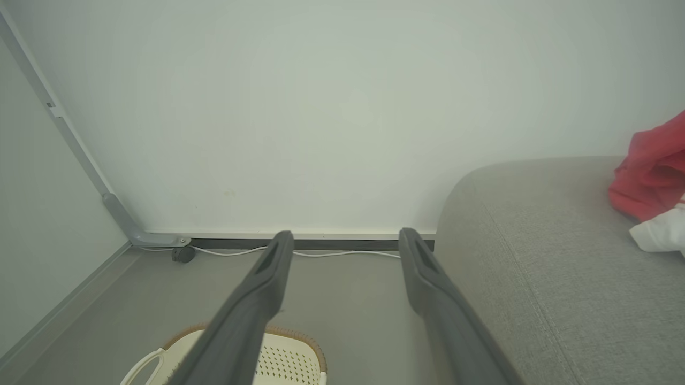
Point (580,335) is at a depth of 190 mm.
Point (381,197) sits 687 mm from the camera.
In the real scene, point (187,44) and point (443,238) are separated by 641 mm, point to point.
